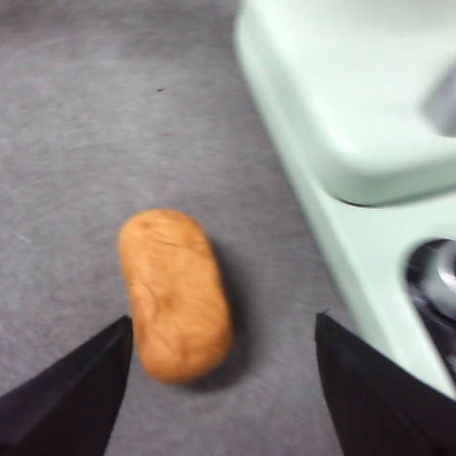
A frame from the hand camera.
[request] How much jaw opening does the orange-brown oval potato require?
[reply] roughly 44 mm
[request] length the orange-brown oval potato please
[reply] Probably 89 mm.
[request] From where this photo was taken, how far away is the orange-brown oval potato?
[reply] The camera is 200 mm from the orange-brown oval potato.
